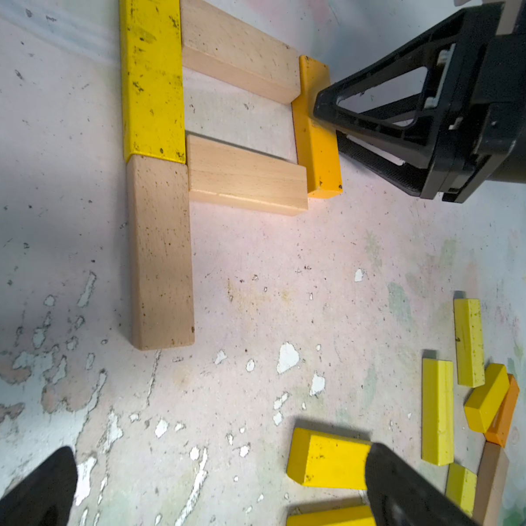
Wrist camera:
[request] Give the straight-line distance between the yellow plank and the tool tip. Measure in millimetres.
[reply] Approximately 160 mm.
